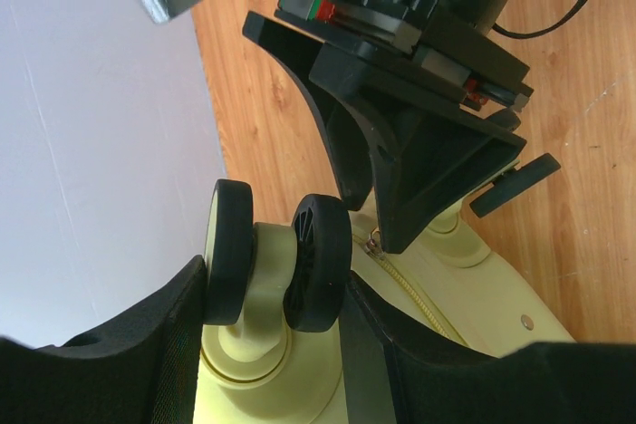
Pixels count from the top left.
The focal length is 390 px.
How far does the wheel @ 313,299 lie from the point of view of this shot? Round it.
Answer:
13cm
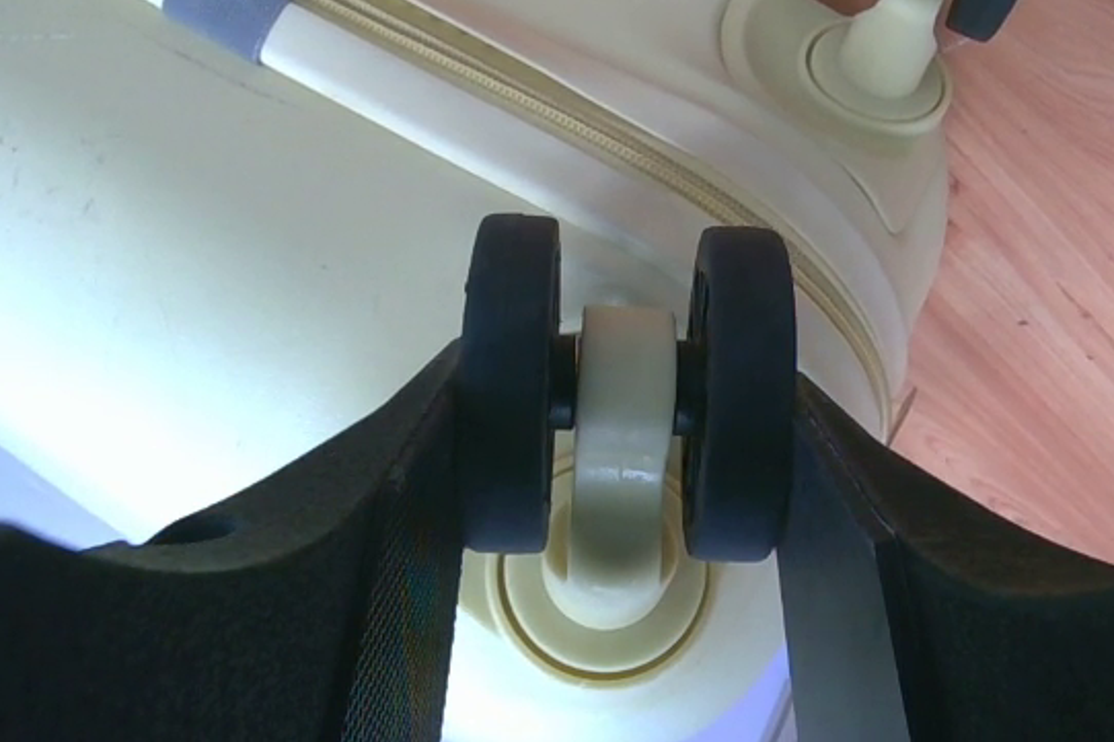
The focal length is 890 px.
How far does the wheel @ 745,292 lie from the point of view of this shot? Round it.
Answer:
13cm
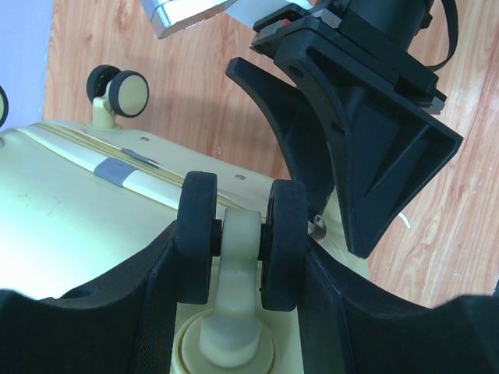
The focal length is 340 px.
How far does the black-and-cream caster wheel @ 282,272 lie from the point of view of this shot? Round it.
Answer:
12cm
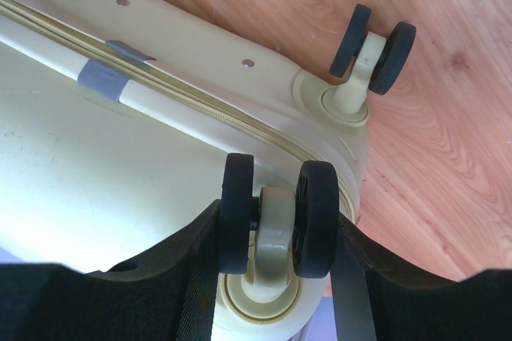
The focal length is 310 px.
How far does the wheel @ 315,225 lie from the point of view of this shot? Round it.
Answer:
12cm
